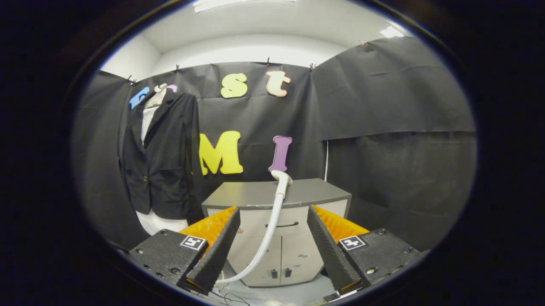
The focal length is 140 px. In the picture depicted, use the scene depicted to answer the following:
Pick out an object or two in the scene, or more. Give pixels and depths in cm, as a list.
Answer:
- dark suit jacket (164, 161): 39.9 cm
- dark handle (295, 223): 41.4 cm
- grey cabinet (255, 193): 51.4 cm

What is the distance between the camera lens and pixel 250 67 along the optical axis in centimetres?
89.2

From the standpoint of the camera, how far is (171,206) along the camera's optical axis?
0.364 metres

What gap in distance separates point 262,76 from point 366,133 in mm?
885

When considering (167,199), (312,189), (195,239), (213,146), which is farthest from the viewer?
(213,146)

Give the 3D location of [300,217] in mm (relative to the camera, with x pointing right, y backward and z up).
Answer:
(83, -417, -244)

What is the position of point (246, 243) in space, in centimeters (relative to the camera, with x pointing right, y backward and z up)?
(-10.9, -39.1, -37.4)

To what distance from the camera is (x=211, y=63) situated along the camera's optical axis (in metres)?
0.830

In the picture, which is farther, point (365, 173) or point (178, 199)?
point (365, 173)

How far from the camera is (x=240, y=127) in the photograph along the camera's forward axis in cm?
89.2

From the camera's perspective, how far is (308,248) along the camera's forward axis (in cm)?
42.9

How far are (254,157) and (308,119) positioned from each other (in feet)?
1.627

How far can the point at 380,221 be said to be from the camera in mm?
495

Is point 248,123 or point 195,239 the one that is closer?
point 195,239

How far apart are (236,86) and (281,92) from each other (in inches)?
13.57

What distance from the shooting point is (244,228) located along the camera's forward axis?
0.389 m

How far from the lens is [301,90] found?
953mm

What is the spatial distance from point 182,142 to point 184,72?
971 mm
